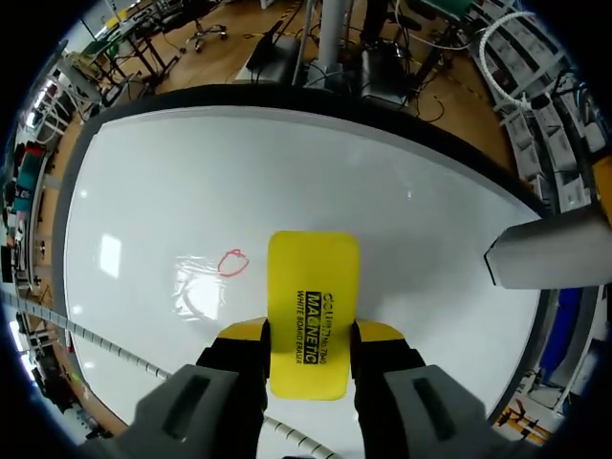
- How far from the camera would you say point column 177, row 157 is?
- It's roughly 6.7 in from the lens.
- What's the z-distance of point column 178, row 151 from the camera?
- Close to 6.7 in.
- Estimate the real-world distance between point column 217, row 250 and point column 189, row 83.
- 67.5 in
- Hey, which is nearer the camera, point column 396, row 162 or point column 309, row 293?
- It looks like point column 309, row 293 is nearer.
